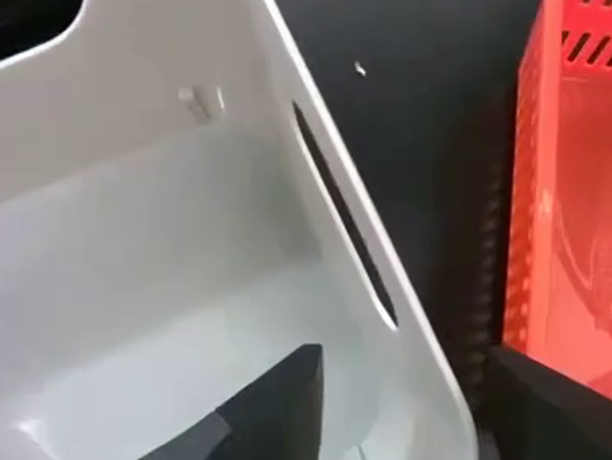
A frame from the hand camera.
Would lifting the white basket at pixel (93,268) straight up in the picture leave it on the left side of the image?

yes

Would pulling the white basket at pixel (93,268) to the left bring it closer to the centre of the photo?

no

